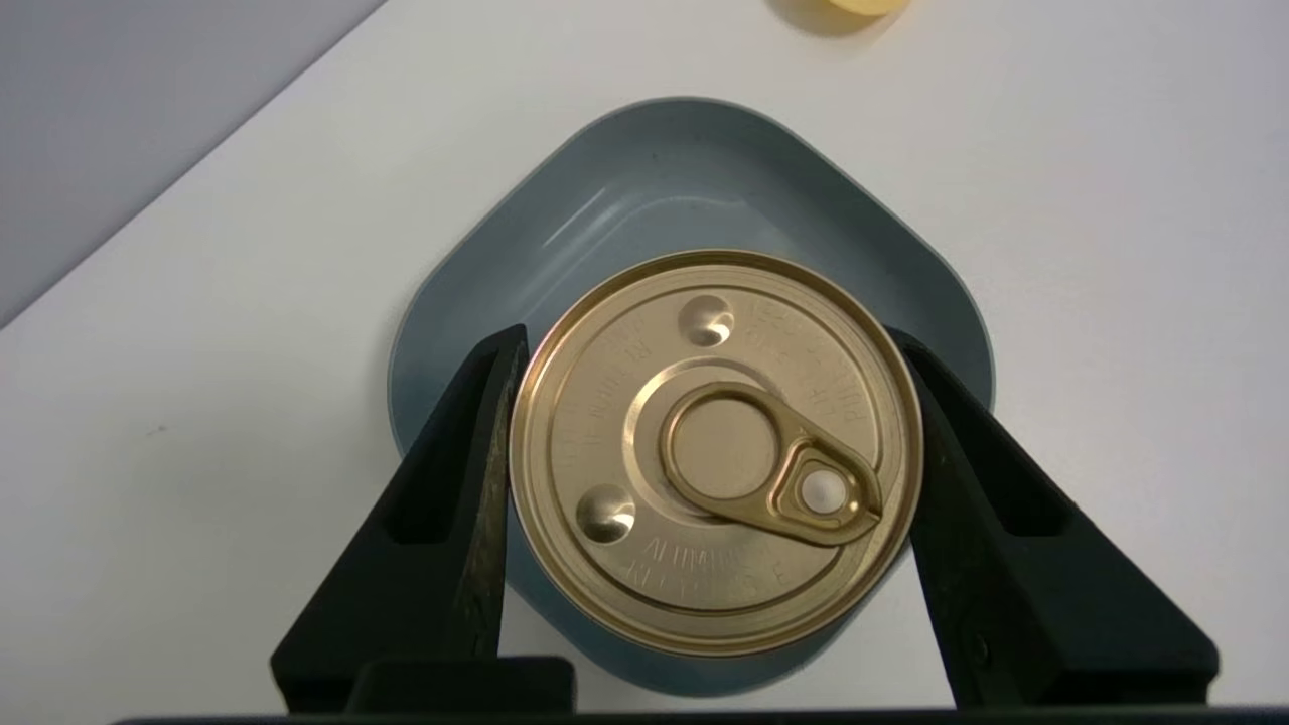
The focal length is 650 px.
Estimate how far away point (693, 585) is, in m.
0.094
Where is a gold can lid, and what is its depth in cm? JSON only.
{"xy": [718, 421], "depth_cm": 9.9}
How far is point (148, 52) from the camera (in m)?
0.165
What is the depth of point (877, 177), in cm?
20.9
